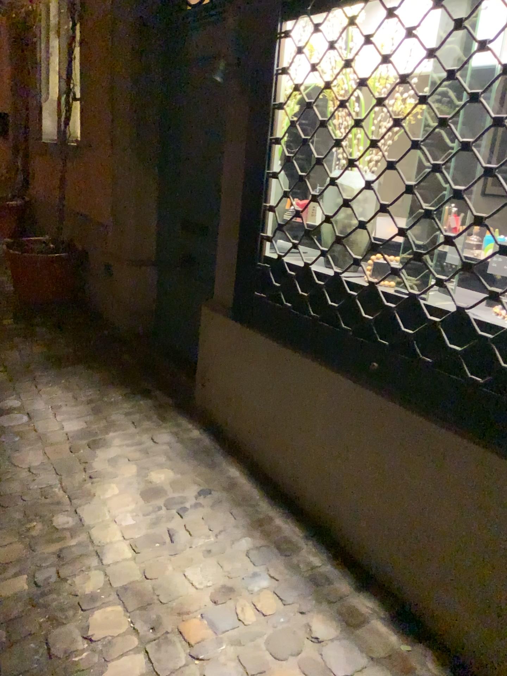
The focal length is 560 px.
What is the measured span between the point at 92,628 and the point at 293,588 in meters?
0.60

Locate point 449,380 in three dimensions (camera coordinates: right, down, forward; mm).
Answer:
(554, 140, 1581)

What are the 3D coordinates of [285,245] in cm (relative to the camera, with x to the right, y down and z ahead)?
(13, -34, 222)

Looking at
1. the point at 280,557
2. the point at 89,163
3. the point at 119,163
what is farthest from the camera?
the point at 89,163

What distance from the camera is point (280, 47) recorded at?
206cm

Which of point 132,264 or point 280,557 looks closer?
point 280,557

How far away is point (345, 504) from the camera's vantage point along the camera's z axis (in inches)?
76.4

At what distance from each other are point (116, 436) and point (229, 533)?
30.2 inches

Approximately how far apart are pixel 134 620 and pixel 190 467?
2.53 feet

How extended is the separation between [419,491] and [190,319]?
5.88 ft

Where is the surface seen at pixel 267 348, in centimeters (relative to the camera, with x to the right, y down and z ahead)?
(6, 7, 229)

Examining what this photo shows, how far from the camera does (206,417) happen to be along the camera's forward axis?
2.68 metres

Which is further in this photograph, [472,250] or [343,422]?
[343,422]

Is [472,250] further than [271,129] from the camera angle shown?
No

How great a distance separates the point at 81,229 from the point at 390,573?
124 inches

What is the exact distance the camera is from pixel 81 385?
287 cm

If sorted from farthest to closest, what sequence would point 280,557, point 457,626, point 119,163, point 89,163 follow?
point 89,163 > point 119,163 > point 280,557 > point 457,626

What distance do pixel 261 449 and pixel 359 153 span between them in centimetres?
124

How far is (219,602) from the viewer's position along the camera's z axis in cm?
166

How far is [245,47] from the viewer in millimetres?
2158

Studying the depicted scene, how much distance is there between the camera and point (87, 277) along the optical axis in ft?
13.1

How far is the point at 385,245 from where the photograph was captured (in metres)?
1.75

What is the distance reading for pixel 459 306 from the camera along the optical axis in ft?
5.01
